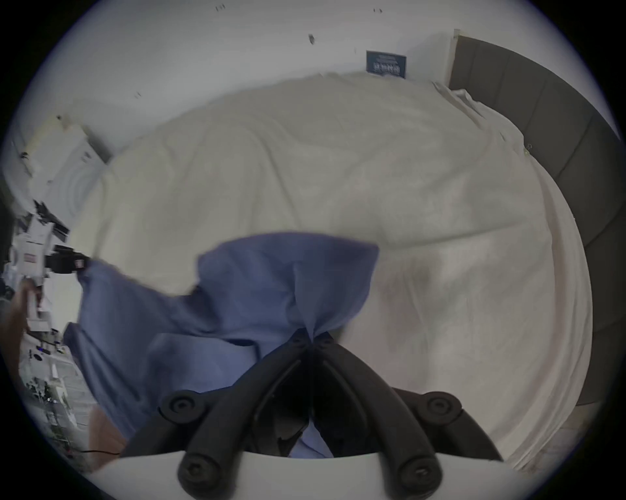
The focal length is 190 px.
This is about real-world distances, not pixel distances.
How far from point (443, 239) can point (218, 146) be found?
0.393 meters

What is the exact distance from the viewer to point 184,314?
6.08 inches

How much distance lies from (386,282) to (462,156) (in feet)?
0.830

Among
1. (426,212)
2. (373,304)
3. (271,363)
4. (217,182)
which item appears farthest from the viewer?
(217,182)

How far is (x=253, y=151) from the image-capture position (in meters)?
0.259

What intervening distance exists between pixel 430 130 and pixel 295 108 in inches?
10.83

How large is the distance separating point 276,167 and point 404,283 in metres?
0.211

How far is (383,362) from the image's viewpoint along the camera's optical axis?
0.427 ft

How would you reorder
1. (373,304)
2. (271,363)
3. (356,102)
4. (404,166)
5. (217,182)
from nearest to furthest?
(271,363) < (373,304) < (404,166) < (217,182) < (356,102)

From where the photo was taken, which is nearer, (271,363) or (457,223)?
(271,363)

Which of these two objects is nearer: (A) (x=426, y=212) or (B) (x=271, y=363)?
(B) (x=271, y=363)

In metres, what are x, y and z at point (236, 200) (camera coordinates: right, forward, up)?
(-0.097, 0.218, 0.064)

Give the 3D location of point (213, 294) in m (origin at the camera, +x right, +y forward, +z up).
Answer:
(-0.097, 0.160, -0.043)

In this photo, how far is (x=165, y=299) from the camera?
17.4 centimetres

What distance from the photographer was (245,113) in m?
0.353

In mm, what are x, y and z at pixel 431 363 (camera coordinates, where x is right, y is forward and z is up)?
(104, 121, -100)

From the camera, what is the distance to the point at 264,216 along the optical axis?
0.657 feet

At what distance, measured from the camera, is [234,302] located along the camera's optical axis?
15.5 cm

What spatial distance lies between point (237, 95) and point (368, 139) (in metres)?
0.601

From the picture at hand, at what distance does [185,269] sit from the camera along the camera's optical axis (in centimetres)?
18.9

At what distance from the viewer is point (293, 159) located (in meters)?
0.235

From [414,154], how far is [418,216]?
0.371 ft

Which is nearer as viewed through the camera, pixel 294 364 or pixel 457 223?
pixel 294 364
